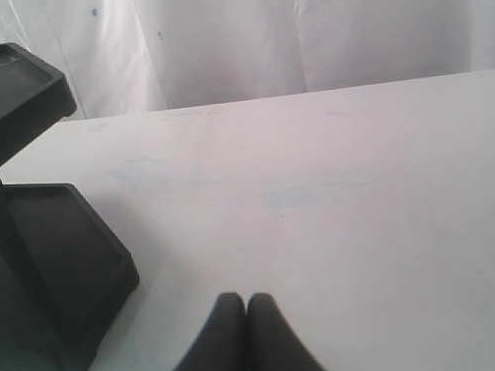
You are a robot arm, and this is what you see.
- How far must you still advance to be level with the rack at (x=9, y=252), in inches?
- approximately 5 inches
- Which way should I jog the tool to line it up with the rack at (x=9, y=252), left or right?
- left
